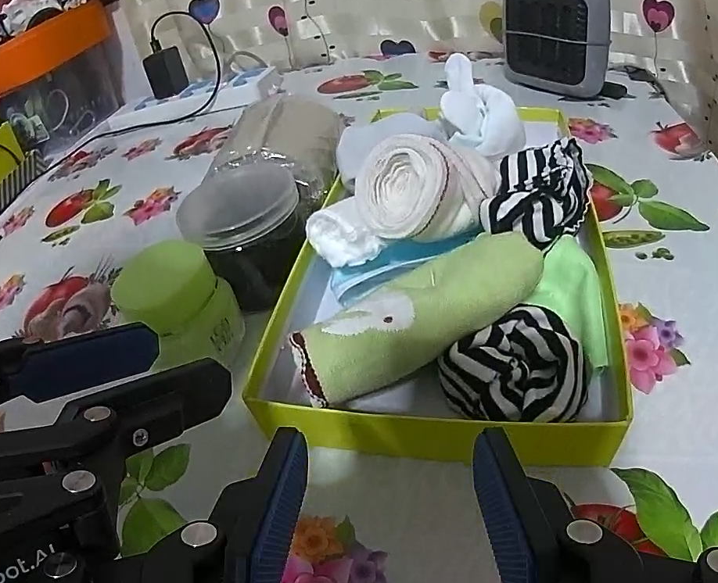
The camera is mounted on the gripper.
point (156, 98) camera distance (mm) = 602
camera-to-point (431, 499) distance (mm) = 175
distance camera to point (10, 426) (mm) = 242
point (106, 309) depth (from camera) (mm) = 306
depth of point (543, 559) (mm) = 67
